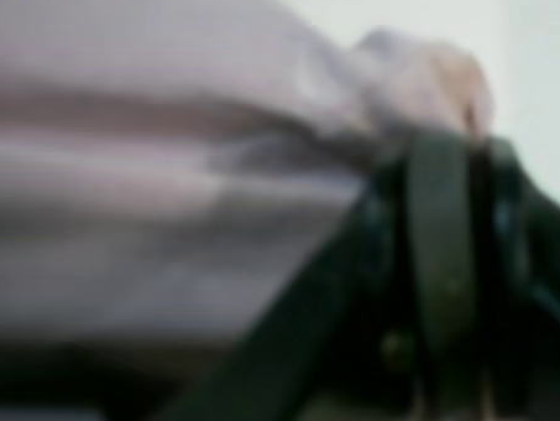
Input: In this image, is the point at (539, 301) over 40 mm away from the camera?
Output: yep
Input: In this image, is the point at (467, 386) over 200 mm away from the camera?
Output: nope
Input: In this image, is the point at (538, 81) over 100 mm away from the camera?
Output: yep
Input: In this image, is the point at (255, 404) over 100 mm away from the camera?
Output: nope
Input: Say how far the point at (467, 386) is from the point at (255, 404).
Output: Close to 3.8 cm.
